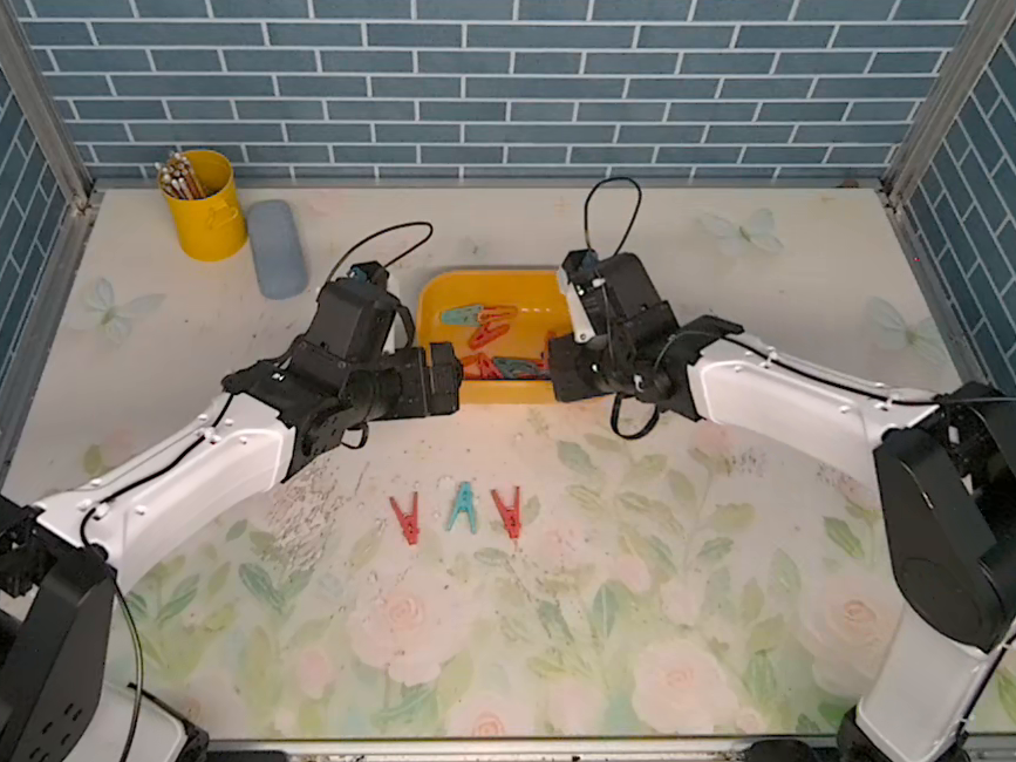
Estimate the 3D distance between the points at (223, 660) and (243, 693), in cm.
3.7
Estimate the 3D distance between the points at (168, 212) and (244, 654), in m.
0.537
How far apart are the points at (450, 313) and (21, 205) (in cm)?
57.6
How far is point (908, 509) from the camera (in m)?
0.494
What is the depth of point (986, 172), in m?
1.084
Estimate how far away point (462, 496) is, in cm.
92.2
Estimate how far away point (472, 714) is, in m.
0.802
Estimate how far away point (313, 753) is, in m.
0.785
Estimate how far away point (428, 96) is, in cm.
115.0
